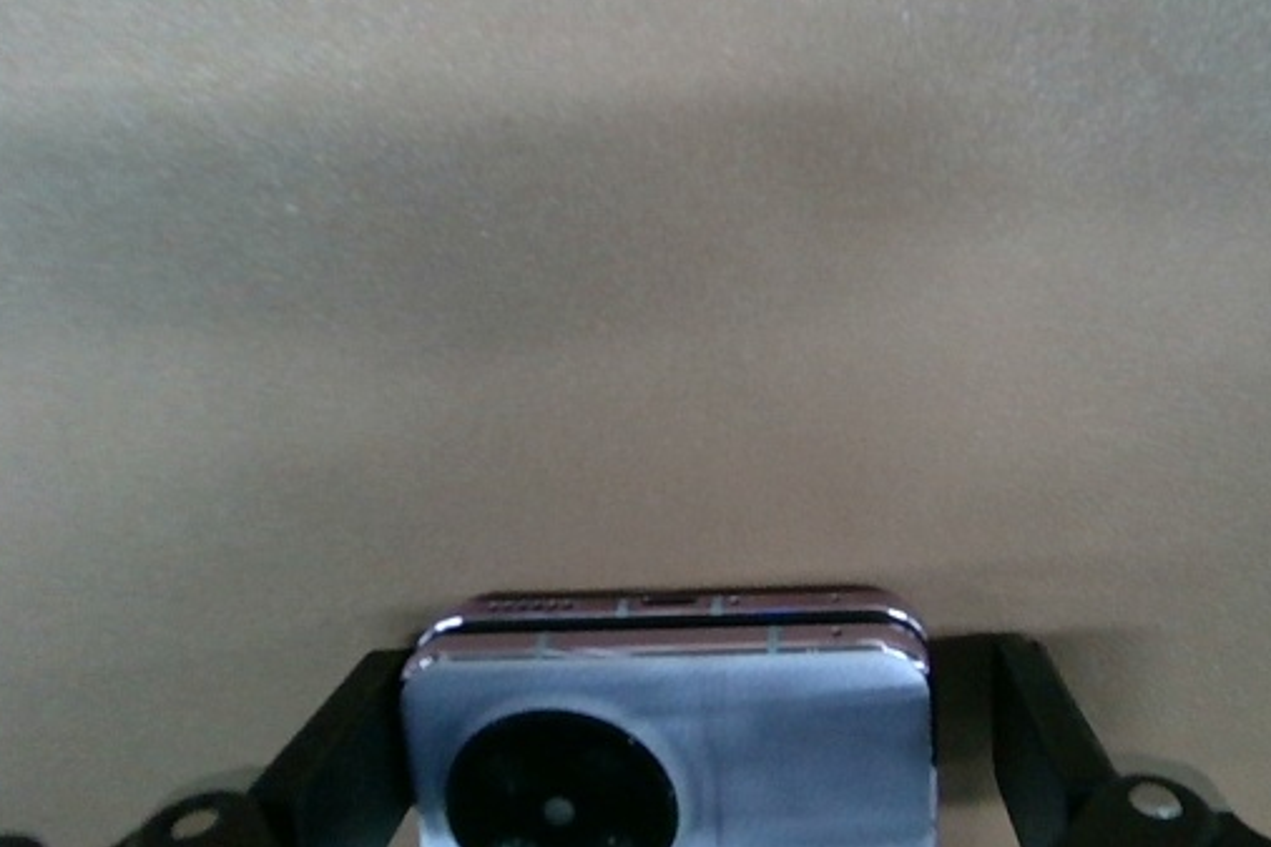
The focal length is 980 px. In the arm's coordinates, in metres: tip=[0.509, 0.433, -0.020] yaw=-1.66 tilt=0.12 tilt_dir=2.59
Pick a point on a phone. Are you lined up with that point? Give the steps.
Phone: pixel (669, 767)
Going straight down, the gripper lands at: (708, 662)
Gap right in the image ≈ -0.002 m
Gap up in the image ≈ 0.007 m (measured in the arm's xy plane; from this camera angle, the point appears below the landing spot)
Image right, in the arm's axes = (cos(yaw), sin(yaw)) = (cos(-1.66), sin(-1.66)) = (-0.089, -0.996)
Image up, in the arm's axes = (-sin(yaw), cos(yaw)) = (0.996, -0.089)
Move = gap right × image right + gap up × image up = -0.002 × (-0.089, -0.996) + 0.007 × (0.996, -0.089) = (0.007, 0.001) m
Goal = tip + move = (0.509, 0.433) + (0.007, 0.001) = (0.516, 0.434) m
Distance to move = √(0.007² + 0.001²) = 0.007 m
Lined up (within 0.02 m)? 0.007 < 0.02, so yes
